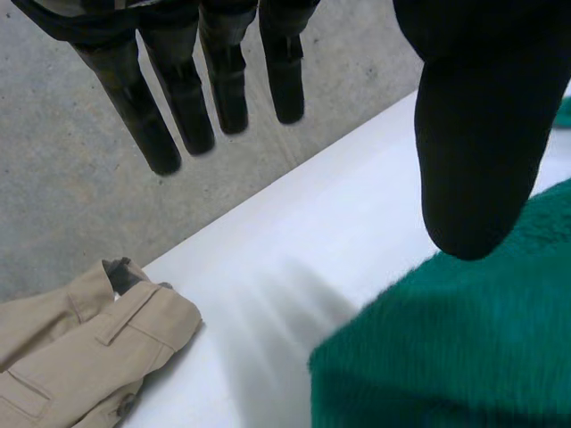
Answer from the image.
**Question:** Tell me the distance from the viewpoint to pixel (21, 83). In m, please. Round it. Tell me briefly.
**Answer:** 0.46 meters, roughly.

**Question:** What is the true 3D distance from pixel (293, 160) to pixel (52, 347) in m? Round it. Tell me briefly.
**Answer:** That's roughly 0.46 meters.

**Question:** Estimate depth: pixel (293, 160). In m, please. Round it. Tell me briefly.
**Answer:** It's about 0.62 meters away.

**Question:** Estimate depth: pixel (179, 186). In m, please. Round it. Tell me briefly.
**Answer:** 0.56 meters, roughly.

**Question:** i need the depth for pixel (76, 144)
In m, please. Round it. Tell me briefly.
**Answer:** I'd say 0.50 meters.

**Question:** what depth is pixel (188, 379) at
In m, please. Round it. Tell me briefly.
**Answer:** About 0.25 meters from the camera.

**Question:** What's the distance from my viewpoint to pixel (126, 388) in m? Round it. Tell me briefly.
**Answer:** That's 0.24 meters.

